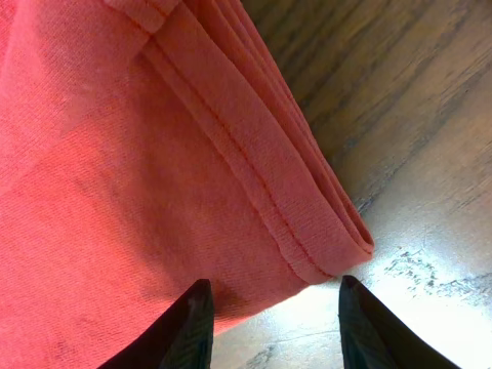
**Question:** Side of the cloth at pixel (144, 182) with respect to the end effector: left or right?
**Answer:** left

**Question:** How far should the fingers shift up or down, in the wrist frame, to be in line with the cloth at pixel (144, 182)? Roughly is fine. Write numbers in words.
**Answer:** one inch up

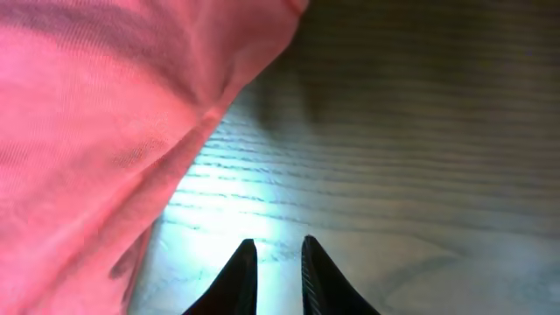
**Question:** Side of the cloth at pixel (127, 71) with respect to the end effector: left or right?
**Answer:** left

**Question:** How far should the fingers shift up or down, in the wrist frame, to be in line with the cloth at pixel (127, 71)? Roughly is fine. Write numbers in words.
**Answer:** two inches up

